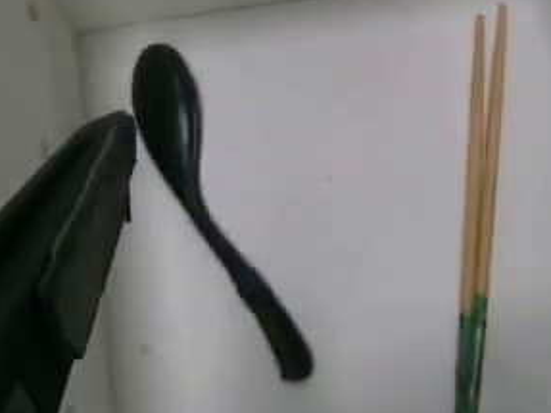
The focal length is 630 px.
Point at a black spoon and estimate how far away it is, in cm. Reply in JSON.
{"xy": [206, 223], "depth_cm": 29.5}
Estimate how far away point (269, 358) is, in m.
0.272
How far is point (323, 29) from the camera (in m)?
0.337
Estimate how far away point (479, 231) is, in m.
0.298
